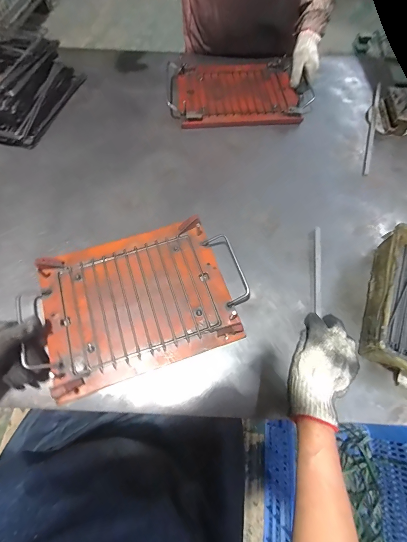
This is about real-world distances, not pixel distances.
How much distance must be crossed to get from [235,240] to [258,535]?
0.985 metres

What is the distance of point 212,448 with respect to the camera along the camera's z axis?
1.633 feet

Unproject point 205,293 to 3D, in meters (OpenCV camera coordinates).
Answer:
(0.004, 0.039, 0.496)

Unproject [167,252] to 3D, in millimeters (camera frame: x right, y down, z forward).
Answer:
(-67, -34, 523)

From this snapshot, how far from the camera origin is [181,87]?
2.439 feet

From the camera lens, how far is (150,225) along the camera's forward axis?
1.875 feet

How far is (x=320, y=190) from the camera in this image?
0.608 meters

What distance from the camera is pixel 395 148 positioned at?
687 millimetres

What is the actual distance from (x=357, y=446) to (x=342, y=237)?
834mm

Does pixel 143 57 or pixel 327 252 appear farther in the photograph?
pixel 143 57

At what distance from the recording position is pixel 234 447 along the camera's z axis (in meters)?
0.528

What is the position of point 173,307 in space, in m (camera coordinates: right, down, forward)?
(-0.052, 0.062, 0.480)

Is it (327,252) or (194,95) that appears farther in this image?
(194,95)

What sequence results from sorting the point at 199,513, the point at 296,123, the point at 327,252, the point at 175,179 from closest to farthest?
the point at 199,513 < the point at 327,252 < the point at 175,179 < the point at 296,123

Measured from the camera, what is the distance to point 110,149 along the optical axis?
63.2cm

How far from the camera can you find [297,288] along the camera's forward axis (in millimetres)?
517

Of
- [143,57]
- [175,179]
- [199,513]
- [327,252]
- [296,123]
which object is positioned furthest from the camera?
[143,57]

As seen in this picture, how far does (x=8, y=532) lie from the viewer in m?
0.214

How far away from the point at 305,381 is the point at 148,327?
0.254m

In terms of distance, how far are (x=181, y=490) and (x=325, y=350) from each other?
28.6 centimetres

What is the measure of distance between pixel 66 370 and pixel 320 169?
644 mm

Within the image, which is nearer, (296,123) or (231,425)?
(231,425)

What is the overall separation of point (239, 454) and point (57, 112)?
888 mm
